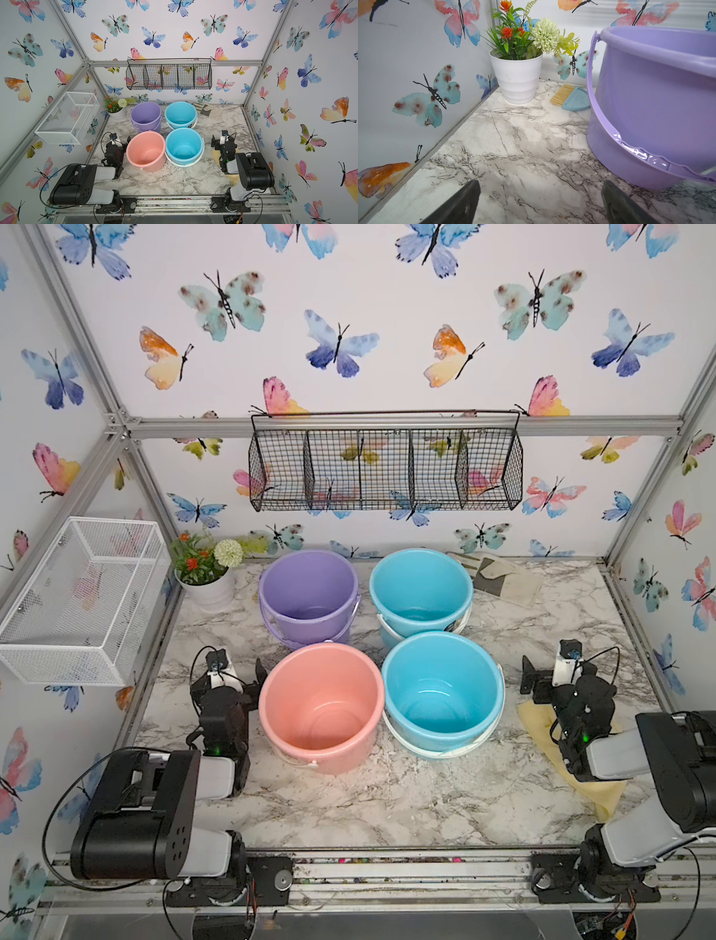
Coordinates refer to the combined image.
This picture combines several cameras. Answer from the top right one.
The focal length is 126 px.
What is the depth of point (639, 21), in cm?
34.2
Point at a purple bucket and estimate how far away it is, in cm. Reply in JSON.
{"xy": [656, 104], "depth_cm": 11.2}
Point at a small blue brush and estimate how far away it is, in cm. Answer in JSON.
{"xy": [571, 97], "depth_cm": 35.7}
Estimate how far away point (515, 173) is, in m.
0.20
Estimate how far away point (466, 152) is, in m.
0.23
